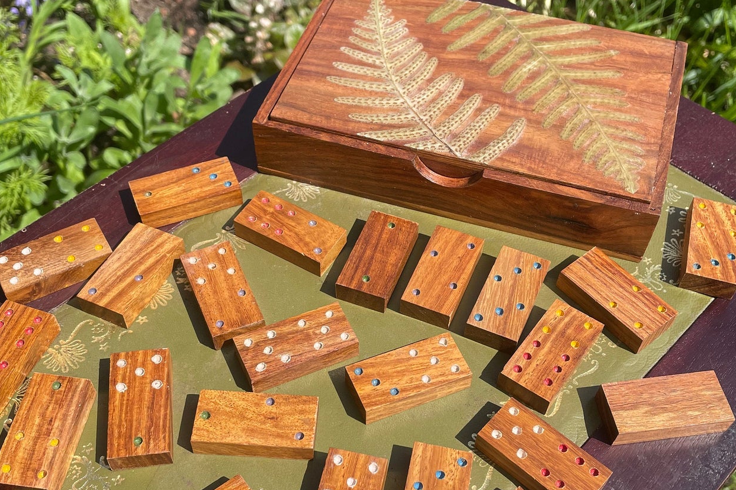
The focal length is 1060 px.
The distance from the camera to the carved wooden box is 0.433 meters.
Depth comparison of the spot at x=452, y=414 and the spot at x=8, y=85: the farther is the spot at x=8, y=85.
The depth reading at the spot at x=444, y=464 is 0.369 meters.
